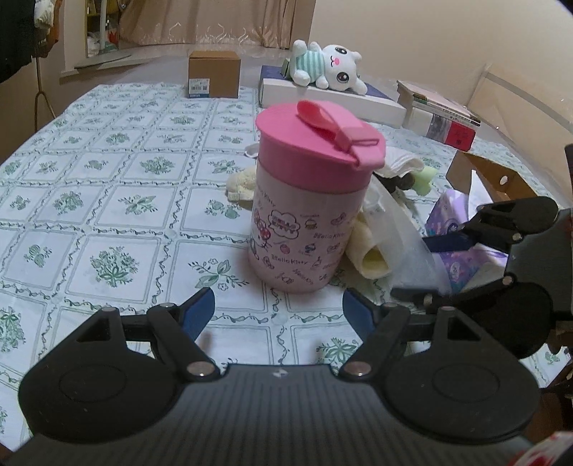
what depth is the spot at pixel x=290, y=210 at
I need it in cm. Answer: approx. 17.5 centimetres
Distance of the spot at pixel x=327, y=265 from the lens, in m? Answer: approx. 0.212 metres
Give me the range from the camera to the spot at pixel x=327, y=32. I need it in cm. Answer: approx. 112.5 centimetres
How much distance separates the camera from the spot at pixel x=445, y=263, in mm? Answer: approx. 251 millimetres
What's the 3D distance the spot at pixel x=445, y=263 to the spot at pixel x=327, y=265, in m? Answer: approx. 0.149 metres
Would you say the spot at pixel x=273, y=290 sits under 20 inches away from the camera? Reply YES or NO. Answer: YES
